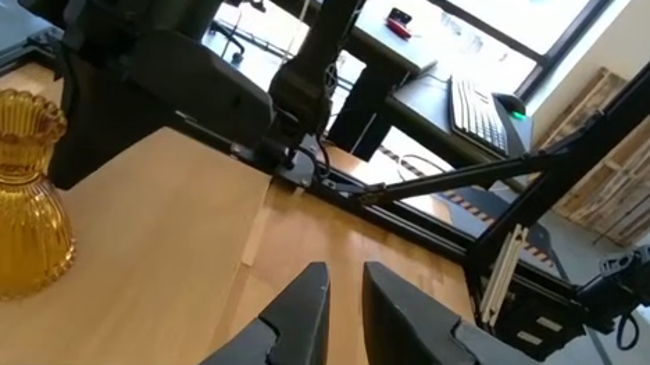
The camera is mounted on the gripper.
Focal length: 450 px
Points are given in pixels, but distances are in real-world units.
The estimated distance from the point at [540, 43] to the point at [300, 92] is three thousand three hundred thirty-three millimetres.
Of the point at [489, 125] and the point at [300, 92], the lower depth value goes to the point at [300, 92].
The distance from the camera to the point at [540, 43] comes out to three thousand three hundred seventy-eight millimetres.
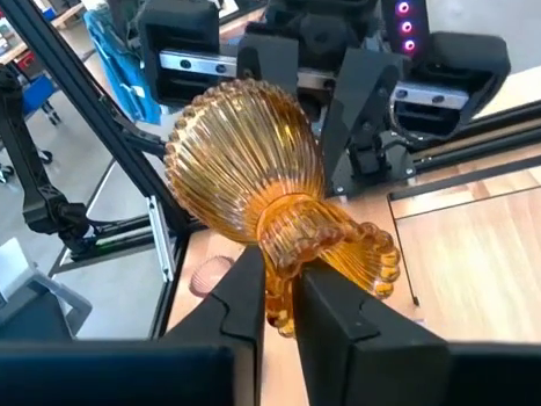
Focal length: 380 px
The estimated distance from the point at [20, 149] to the point at [45, 244] is two thousand two hundred sixty-seven millimetres.
Of the point at [45, 244] and the point at [461, 109], the lower depth value goes to the point at [461, 109].
The distance from the camera to the point at [286, 202] comes out to one hundred twenty millimetres.
